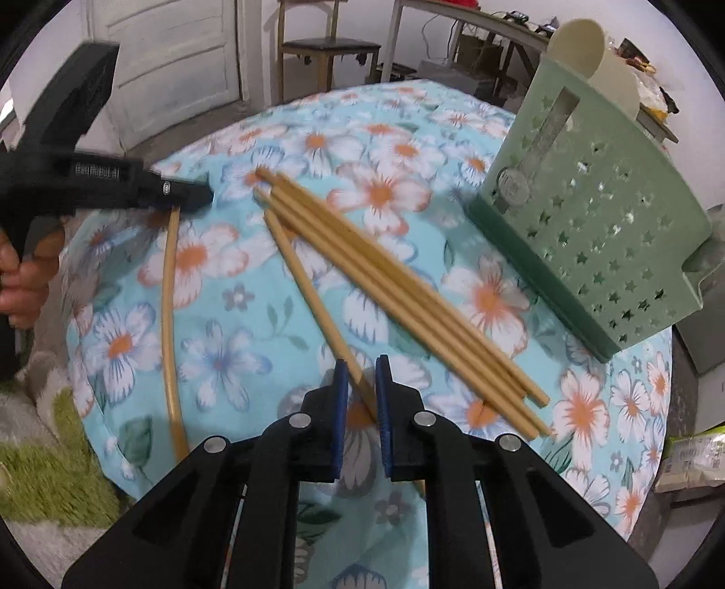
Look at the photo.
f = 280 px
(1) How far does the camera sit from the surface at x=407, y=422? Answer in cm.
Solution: It's 7.6 cm away.
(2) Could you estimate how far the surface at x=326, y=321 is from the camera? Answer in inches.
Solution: About 5.5 in from the camera.
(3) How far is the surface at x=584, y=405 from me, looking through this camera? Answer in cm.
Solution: Looks like 13.3 cm.
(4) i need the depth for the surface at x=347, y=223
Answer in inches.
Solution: 6.7 in from the camera.
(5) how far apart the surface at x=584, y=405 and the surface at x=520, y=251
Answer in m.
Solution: Close to 0.121 m.
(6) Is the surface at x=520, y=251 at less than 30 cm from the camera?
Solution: Yes
